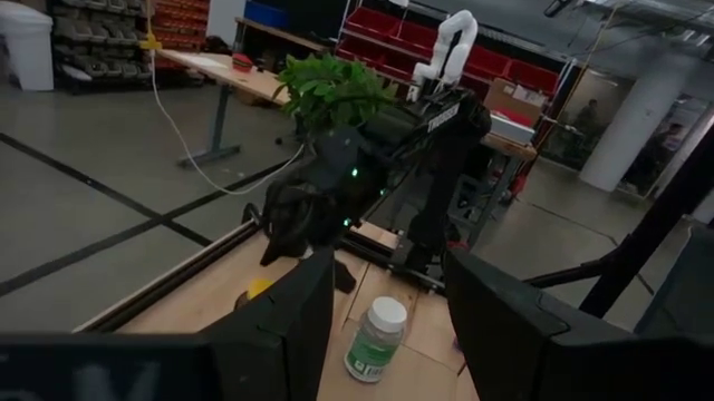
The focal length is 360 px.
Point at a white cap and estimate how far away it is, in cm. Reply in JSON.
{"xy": [387, 311], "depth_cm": 47.7}
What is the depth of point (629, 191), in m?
4.779
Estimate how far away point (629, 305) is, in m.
2.826
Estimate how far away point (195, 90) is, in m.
4.235
